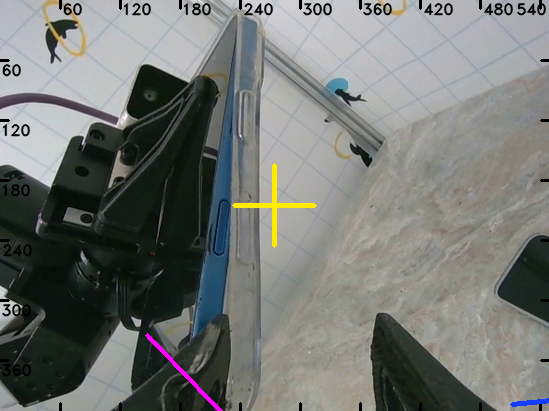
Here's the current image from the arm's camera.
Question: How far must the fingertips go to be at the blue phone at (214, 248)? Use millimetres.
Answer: 50 mm

